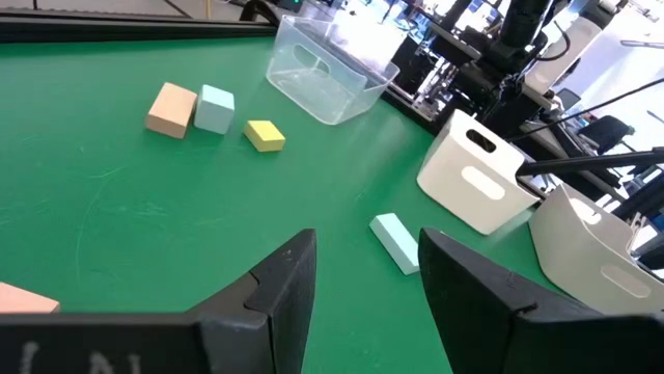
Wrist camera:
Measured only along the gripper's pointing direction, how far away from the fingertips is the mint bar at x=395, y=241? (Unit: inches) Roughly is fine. 7 in
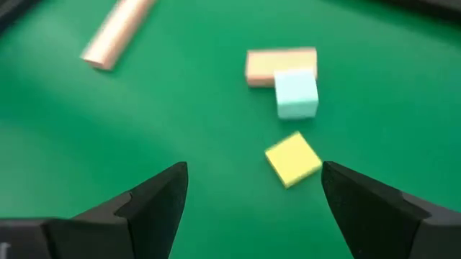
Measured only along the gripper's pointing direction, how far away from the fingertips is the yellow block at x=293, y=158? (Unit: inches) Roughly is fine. 2 in
